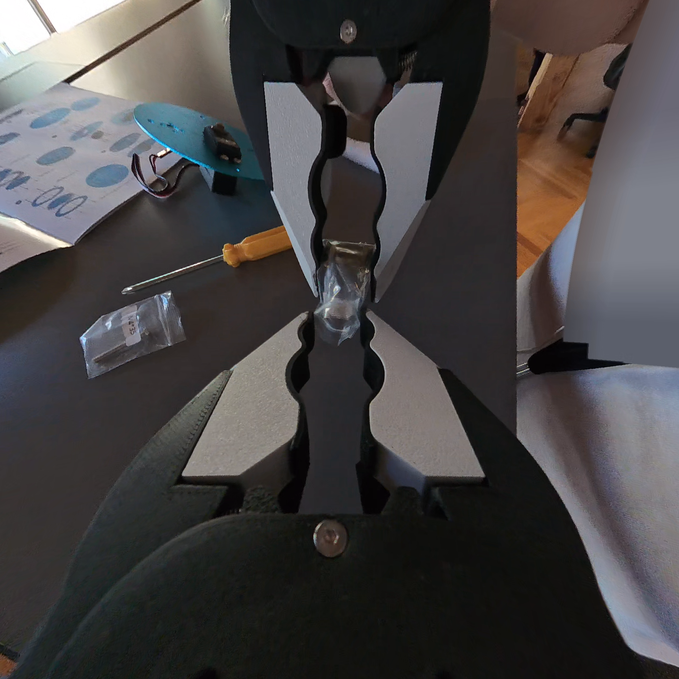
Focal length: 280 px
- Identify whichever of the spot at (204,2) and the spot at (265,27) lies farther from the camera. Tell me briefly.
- The spot at (204,2), it's more distant.
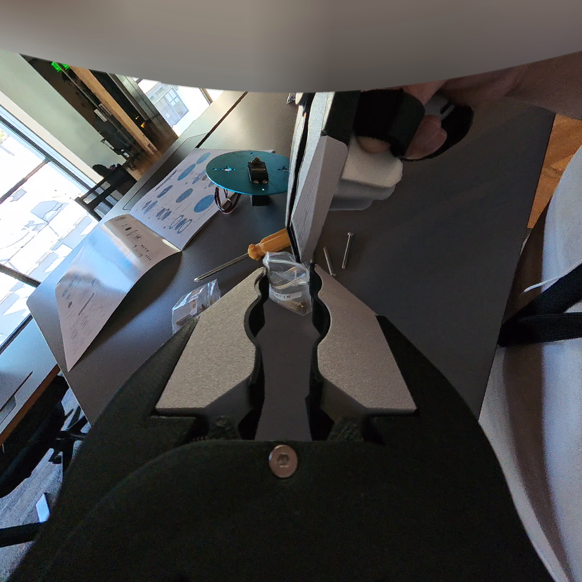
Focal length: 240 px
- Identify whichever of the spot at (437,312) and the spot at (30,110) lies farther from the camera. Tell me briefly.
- The spot at (30,110), it's more distant.
